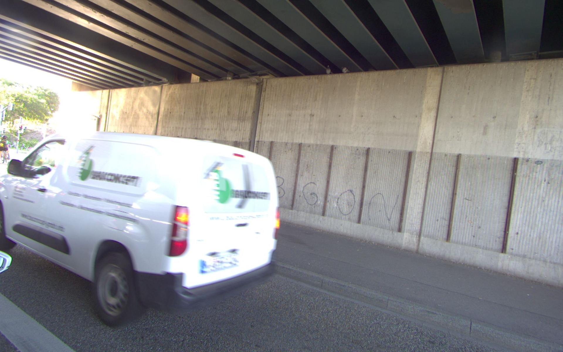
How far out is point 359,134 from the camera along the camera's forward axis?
8.05m

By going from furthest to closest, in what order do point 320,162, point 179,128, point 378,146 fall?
point 179,128
point 320,162
point 378,146

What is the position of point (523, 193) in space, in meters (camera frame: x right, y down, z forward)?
(5.10, 0.19, 6.14)

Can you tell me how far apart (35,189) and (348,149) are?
6.79 metres

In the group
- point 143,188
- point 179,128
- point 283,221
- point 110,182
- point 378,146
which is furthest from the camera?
point 179,128

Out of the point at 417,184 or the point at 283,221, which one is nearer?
the point at 283,221

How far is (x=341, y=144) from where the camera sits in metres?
8.27

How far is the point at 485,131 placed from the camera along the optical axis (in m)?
6.56

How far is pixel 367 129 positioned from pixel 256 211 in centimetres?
575

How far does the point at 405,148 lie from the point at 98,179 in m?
6.75

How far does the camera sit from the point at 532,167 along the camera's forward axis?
6.09 meters

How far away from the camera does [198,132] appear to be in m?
11.4

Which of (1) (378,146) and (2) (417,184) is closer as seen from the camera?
(2) (417,184)

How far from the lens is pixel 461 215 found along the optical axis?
6.70 meters

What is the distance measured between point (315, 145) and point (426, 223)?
11.8 ft

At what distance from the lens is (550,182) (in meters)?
5.94

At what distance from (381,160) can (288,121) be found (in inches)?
124

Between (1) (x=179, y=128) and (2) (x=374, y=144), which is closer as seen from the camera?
(2) (x=374, y=144)

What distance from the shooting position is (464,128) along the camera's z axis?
22.2 feet

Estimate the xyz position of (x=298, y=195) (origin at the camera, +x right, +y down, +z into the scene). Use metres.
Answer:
(0.50, 0.35, 8.90)

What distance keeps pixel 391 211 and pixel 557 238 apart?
10.6ft

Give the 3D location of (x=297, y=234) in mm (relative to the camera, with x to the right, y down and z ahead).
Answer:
(376, 1258, 7450)

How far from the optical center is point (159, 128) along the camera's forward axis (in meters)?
12.7
